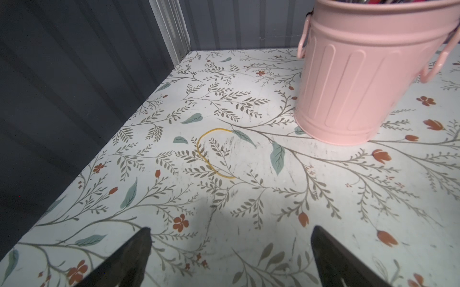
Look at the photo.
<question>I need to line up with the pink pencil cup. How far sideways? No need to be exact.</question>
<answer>Right: 9 centimetres</answer>
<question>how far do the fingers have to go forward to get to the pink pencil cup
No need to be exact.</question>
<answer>6 centimetres</answer>
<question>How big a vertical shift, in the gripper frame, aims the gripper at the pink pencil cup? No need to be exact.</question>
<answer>Up: 9 centimetres</answer>
